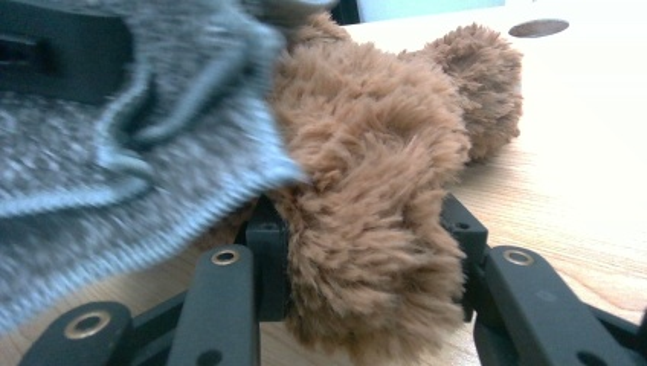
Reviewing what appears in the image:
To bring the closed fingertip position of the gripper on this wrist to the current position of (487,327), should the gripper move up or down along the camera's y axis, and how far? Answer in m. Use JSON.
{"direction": "down", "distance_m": 0.024}

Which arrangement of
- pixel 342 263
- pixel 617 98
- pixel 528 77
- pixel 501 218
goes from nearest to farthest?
pixel 342 263
pixel 501 218
pixel 617 98
pixel 528 77

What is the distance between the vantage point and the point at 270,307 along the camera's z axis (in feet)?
0.249

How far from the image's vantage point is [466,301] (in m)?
0.077

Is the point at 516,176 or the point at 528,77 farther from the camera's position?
the point at 528,77

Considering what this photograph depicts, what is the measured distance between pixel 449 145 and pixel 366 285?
3.7 cm

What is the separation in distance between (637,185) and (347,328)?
164mm

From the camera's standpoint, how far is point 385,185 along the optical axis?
74 millimetres

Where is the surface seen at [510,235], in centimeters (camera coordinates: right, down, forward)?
(8.6, 2.4, 15.2)

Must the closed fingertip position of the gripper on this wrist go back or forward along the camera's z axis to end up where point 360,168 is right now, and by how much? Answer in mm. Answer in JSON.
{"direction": "back", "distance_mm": 36}

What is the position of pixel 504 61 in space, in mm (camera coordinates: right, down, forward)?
(88, -59, 159)

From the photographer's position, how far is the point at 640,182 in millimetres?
154

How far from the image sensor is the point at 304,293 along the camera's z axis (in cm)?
7.4

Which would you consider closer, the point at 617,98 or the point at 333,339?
the point at 333,339

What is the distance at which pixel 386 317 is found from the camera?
0.073 metres

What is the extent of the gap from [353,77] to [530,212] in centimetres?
12.3

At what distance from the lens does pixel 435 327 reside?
7.4 cm

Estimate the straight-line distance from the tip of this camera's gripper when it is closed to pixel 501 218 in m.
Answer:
0.092

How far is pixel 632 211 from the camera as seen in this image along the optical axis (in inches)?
5.67

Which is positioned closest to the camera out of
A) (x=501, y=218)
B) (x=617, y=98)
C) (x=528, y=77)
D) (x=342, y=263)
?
(x=342, y=263)

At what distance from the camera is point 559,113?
0.211 meters

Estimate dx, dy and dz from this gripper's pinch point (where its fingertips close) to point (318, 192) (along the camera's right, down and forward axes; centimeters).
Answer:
(-1.0, -0.4, -3.6)

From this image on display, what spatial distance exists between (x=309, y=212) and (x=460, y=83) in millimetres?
122

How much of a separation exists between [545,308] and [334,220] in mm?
41

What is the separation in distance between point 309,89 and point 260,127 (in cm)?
1.7

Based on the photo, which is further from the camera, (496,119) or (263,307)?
(496,119)

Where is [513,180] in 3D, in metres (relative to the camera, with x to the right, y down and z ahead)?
(0.102, -0.001, 0.177)
